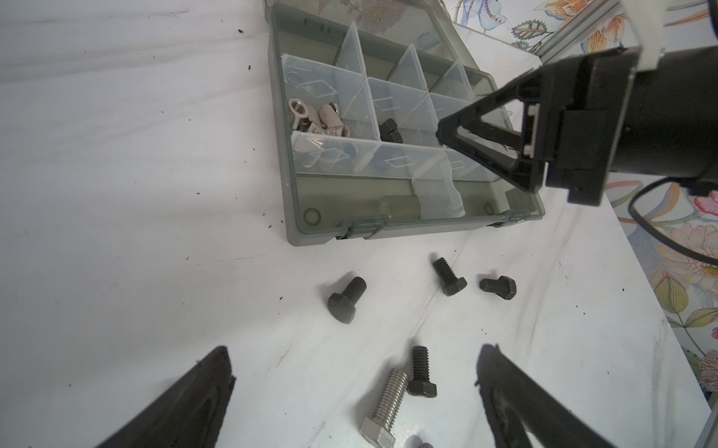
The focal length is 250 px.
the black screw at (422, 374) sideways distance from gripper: right 5.6 cm
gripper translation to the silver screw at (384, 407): right 2.3 cm / down 11.2 cm / forward 4.5 cm
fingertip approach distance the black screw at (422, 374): 6.7 cm
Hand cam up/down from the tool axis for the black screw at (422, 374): down
